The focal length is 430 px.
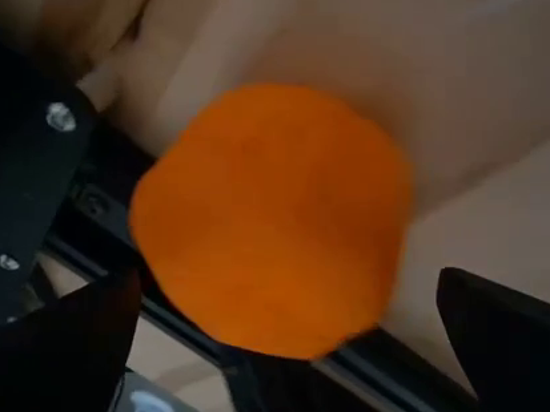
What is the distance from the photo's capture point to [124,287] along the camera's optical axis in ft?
0.307

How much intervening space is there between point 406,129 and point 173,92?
0.076 metres

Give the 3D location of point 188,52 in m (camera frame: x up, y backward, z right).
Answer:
(0.047, -0.131, -0.027)

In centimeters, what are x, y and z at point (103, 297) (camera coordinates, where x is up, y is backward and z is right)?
(-1.8, -8.3, -3.4)

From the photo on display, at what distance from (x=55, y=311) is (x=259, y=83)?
89 millimetres

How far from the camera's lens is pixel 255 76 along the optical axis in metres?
0.132

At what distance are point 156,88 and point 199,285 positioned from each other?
0.236 ft

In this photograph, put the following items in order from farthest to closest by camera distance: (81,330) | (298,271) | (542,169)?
(542,169) → (298,271) → (81,330)

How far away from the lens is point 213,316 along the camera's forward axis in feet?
0.361

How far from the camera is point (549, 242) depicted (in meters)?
0.151

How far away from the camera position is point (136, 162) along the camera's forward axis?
0.529 feet

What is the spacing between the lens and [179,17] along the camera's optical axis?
4.91 inches

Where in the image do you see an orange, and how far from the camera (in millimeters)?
(272,217), 103 millimeters

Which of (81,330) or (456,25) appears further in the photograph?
(456,25)

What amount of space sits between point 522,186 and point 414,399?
4.66 inches

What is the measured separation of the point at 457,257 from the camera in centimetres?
16.4

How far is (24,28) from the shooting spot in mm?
138

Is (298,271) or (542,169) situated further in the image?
(542,169)
